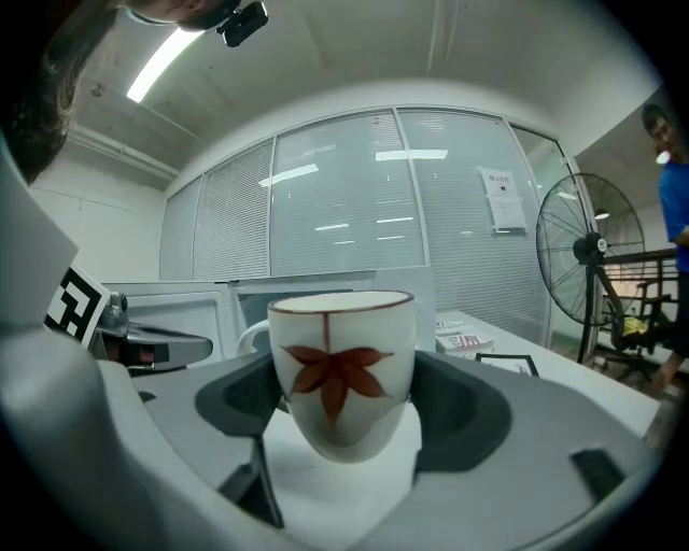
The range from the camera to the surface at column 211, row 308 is 29 cm.
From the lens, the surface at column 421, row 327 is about 24 cm away.
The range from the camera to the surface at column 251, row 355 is 7 cm.
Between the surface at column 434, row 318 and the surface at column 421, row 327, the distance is 3 cm.
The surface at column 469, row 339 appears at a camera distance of 39 cm.
